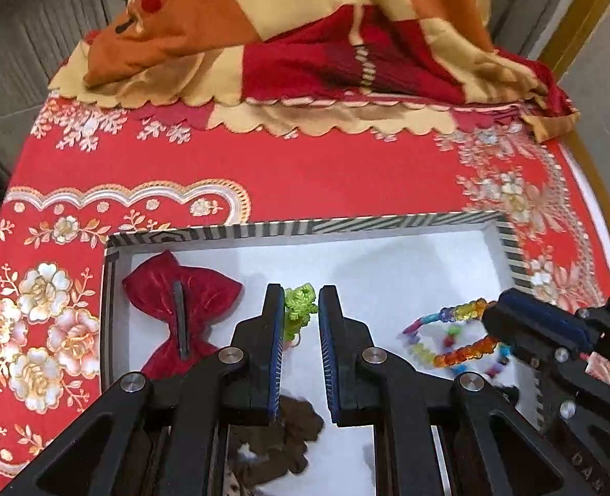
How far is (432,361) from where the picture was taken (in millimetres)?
223

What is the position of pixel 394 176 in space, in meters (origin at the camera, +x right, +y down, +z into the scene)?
(0.086, -0.068, 0.292)

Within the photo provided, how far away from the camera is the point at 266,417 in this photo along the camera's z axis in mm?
72

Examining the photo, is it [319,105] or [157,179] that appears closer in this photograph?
[157,179]

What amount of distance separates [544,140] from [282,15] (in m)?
0.396

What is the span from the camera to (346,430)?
0.662ft

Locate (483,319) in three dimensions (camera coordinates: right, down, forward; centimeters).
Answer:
(9.0, 3.8, 14.0)

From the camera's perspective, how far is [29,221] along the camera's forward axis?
0.220 metres

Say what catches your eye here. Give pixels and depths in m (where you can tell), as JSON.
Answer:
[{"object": "green knotted ornament", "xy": [298, 307], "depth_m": 0.129}, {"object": "brown scrunchie", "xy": [298, 436], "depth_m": 0.182}, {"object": "rainbow bead bracelet", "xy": [451, 340]}, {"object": "red velvet bow clip", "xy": [182, 313], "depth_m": 0.194}]

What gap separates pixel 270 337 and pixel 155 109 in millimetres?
295

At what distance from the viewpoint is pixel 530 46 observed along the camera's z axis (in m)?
0.511

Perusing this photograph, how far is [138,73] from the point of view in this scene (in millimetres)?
286

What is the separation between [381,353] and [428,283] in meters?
0.188

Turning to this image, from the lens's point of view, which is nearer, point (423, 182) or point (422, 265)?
point (422, 265)

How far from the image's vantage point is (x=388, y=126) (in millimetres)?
312

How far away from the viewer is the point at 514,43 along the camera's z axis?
1.686ft

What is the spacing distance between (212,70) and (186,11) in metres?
0.089

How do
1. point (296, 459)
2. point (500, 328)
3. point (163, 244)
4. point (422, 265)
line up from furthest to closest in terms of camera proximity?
point (422, 265) → point (163, 244) → point (296, 459) → point (500, 328)
